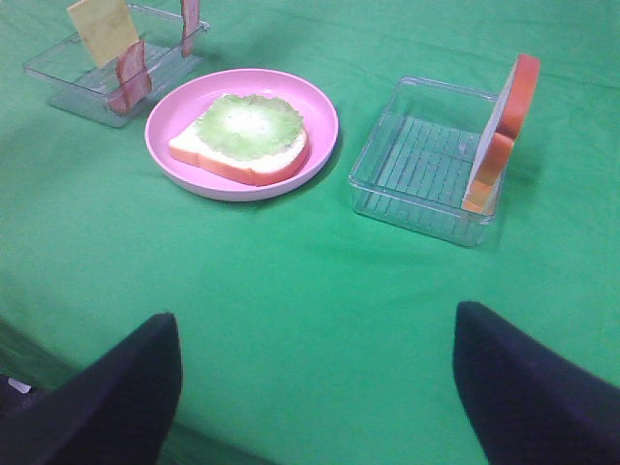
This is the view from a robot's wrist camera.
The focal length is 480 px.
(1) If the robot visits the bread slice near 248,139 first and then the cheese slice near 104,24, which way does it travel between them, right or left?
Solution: left
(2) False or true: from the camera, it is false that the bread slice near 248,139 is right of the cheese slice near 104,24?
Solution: false
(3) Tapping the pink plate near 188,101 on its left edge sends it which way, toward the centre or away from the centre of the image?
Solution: toward the centre
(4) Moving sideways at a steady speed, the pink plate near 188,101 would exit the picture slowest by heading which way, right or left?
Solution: right
